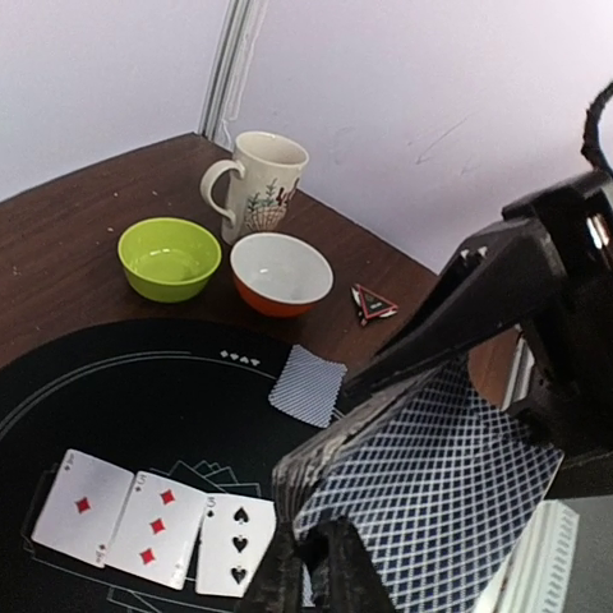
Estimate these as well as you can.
Euclidean distance to the mug from fingertips ... 0.440 m
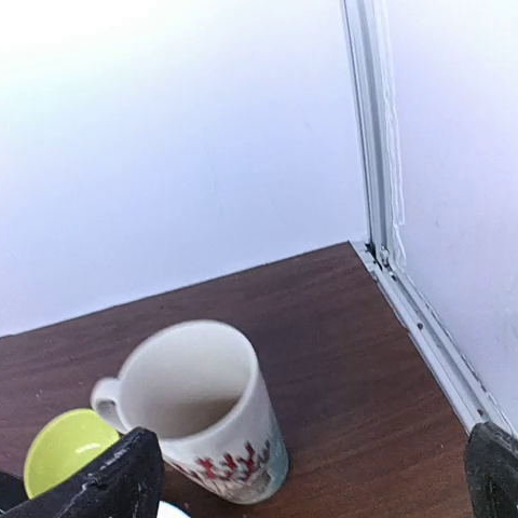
Euclidean distance to the green bowl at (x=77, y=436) from fingertips ... 0.320 m
